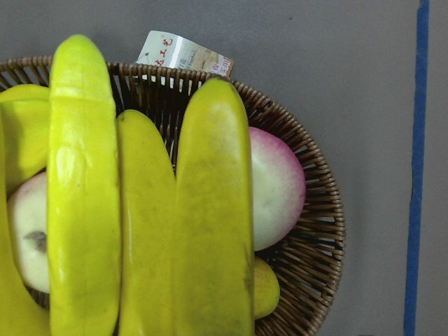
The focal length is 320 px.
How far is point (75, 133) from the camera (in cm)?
15.8
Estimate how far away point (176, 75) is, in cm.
21.6
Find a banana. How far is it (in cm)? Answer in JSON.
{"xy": [85, 234], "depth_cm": 15.0}
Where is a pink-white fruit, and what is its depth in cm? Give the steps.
Position in the image: (277, 171)
Edge pixels: (277, 137), (280, 239)
Size in the image = sqrt((280 - 277)^2 + (239 - 137)^2) = 102 px
Physical size: about 6.1 cm
Depth = focal length * physical size / size in the image = 320 * 6.1 / 102 = 19.1 cm
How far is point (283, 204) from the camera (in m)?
0.18
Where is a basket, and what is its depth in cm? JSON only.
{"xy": [305, 260], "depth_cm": 23.8}
